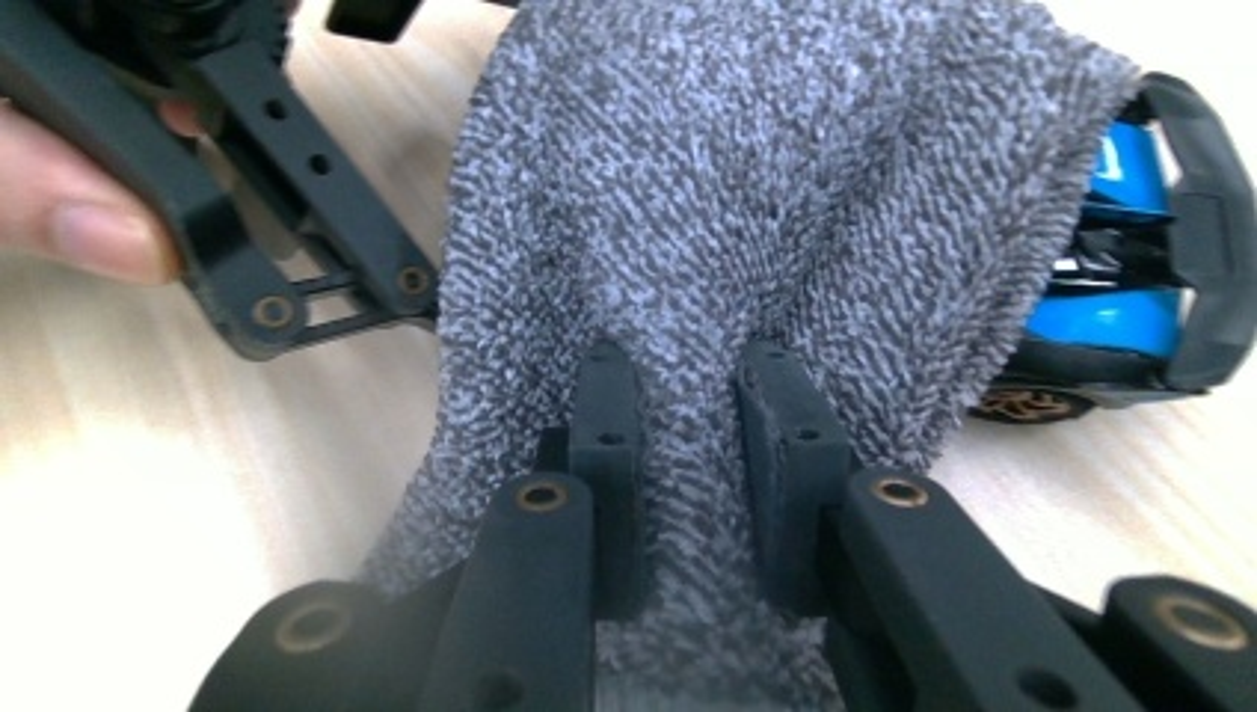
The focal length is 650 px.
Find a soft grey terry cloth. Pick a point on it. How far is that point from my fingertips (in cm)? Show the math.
Where the fingertips would meet: pixel (678, 393), depth ≈ 11.2 cm
Soft grey terry cloth: pixel (772, 194), depth ≈ 9.5 cm
Ahead = object depth - fingertip depth = 9.5 - 11.2 = -1.7 cm
Right of the fingertips ≈ 1.3 cm
Down from the fingertips ≈ -3.0 cm
Total distance = √(ahead² + right² + down²) = √((-1.7)² + 1.3² + (-3.0)²) = 3.7 cm
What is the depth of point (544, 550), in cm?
6.1
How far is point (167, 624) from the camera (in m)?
0.14
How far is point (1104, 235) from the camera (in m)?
0.12
